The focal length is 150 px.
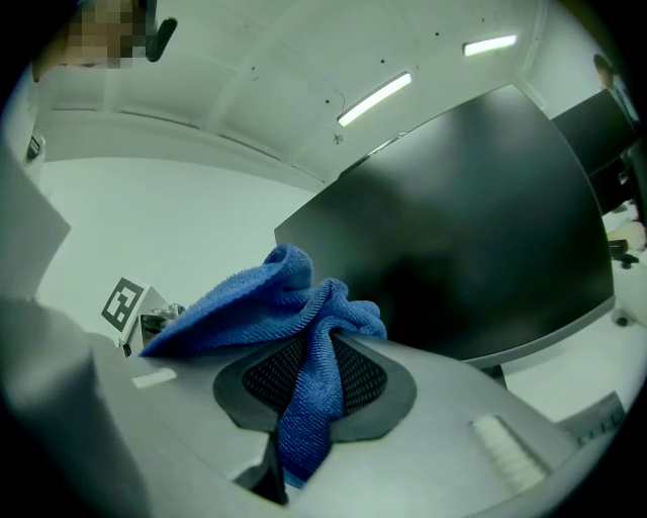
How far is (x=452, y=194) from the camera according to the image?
14.1cm

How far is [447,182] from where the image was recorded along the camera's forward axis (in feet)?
0.471

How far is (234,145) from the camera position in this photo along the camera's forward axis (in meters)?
1.848

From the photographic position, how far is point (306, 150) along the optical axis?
248.8cm

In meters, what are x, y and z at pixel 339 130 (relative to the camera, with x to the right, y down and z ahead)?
(0.315, -2.307, 2.384)

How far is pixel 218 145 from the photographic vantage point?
171.8 cm

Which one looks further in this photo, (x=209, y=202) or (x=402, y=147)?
(x=209, y=202)

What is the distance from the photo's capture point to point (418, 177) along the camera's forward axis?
16.6 centimetres

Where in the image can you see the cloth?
[303,375]

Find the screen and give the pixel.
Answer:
(475,243)

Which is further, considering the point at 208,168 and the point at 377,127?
the point at 377,127

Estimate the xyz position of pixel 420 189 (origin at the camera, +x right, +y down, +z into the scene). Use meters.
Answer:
(0.123, -0.081, 0.166)

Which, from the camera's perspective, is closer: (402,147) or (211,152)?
(402,147)

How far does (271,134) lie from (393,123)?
237.1cm

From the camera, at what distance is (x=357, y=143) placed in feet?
9.087

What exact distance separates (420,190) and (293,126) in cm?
295.3

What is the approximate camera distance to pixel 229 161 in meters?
1.869

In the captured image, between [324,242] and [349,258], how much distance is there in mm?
58

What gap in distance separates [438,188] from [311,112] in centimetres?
288.8
